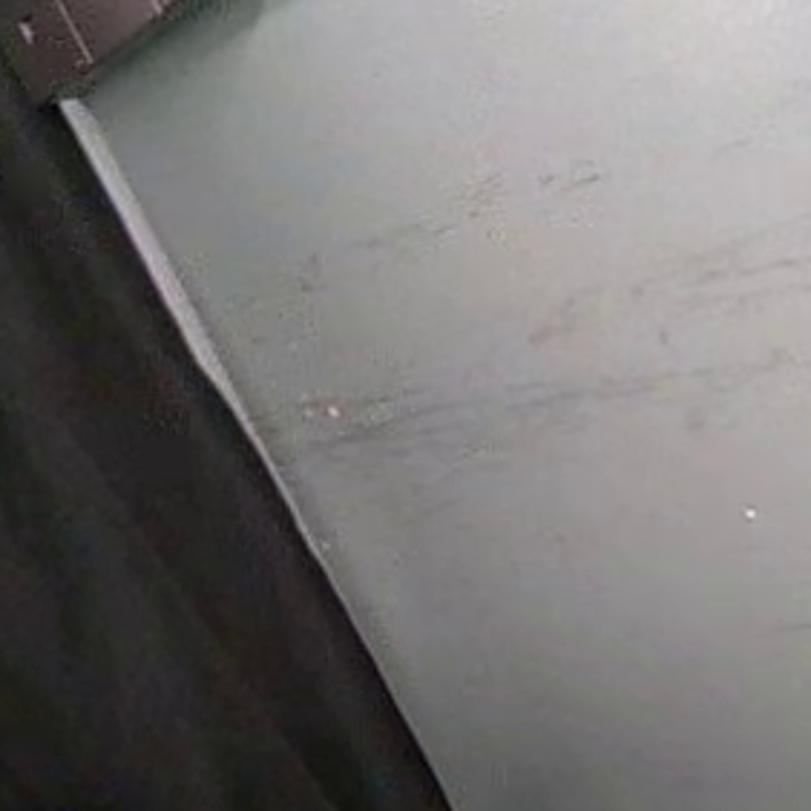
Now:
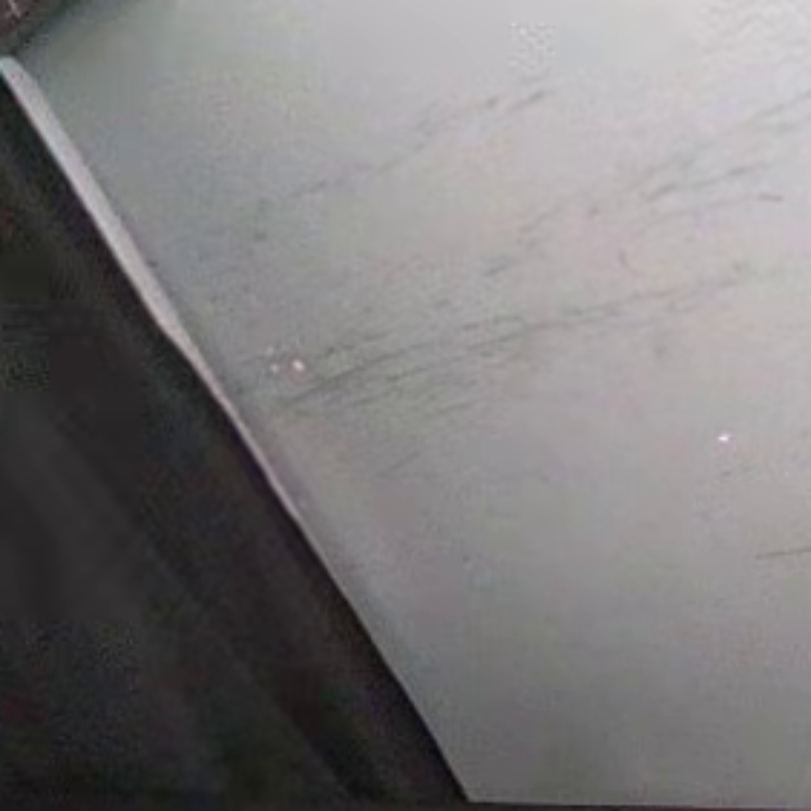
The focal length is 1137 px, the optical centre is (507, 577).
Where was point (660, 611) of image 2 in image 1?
[673, 674]
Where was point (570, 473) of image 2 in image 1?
[595, 535]
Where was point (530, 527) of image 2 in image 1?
[551, 585]
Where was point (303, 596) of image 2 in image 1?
[320, 636]
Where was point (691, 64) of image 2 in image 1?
[745, 160]
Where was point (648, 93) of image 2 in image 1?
[701, 183]
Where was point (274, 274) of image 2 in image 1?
[317, 323]
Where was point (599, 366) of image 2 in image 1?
[632, 436]
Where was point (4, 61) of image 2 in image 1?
[70, 104]
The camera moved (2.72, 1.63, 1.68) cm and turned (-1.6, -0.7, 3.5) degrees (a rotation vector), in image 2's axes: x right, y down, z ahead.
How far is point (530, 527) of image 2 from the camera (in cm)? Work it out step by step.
Same point in image 1: (551, 585)
Lens distortion: small
Without the rotation = (551, 585) rotated by (1.6, 0.7, -3.5) degrees = (564, 550)
Disparity in x = 564 − 530 = 34 px
Pixels from centre = 564 − 507 = 57 px
Depth = (focal length × move right − pixels from centre × move ahead) / disparity = (1137 × 2.72 − 57 × 1.68) / 34 = (3092.64 − 95.76) / 34 = 2996.88 / 34 = 88.1 cm
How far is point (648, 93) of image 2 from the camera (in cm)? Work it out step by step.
Same point in image 1: (701, 183)
Lens distortion: small
Without the rotation = (701, 183) rotated by (1.6, 0.7, -3.5) degrees = (692, 135)
Disparity in x = 692 − 648 = 44 px
Pixels from centre = 692 − 507 = 185 px
Depth = (focal length × move right − pixels from centre × move ahead) / disparity = (1137 × 2.72 − 185 × 1.68) / 44 = (3092.64 − 310.8) / 44 = 2781.84 / 44 = 63.2 cm
